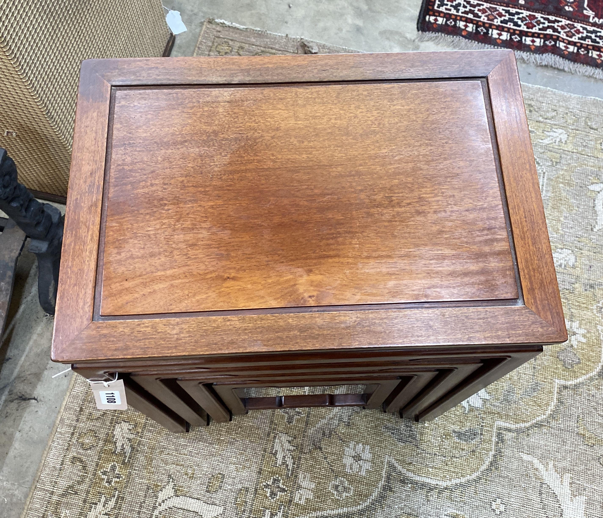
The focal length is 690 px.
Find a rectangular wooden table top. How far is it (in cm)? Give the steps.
Position in the image: (302, 206)
Edge pixels: (67, 214), (541, 203)
Apparent size = √((541 - 67)² + (214 - 203)²) = 474 px
Actual size ≈ 49.7 cm
Depth = focal length · actual size / apparent size = 690 · 49.7 / 474 = 72.3 cm
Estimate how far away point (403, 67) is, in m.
0.79
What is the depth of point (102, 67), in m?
0.77
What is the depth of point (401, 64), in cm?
79.0
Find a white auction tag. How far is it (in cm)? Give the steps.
Position in the image: (109, 395)
Edge pixels: (90, 386), (127, 403)
Apparent size = √((127 - 90)² + (403 - 386)²) = 41 px
Actual size ≈ 4.4 cm
Depth = focal length · actual size / apparent size = 690 · 4.4 / 41 = 74.0 cm
